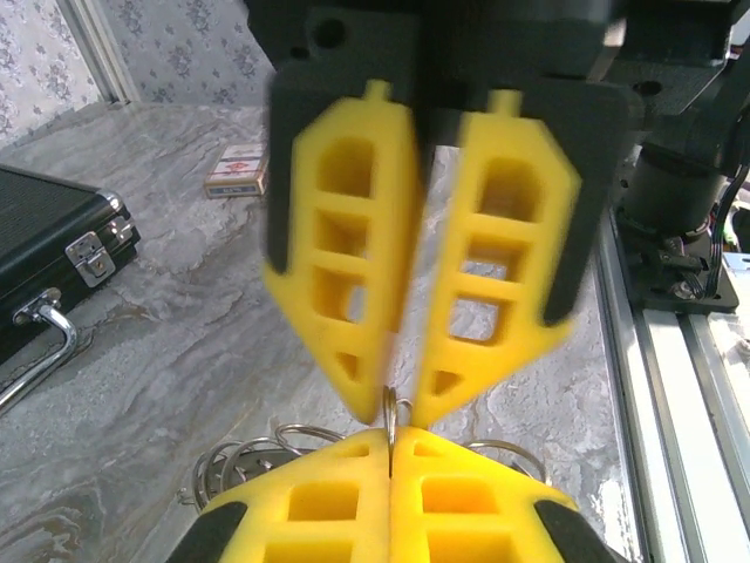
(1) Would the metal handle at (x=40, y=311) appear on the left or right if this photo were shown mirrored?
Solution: Right
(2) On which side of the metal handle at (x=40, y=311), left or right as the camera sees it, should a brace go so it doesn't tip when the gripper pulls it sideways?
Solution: Right
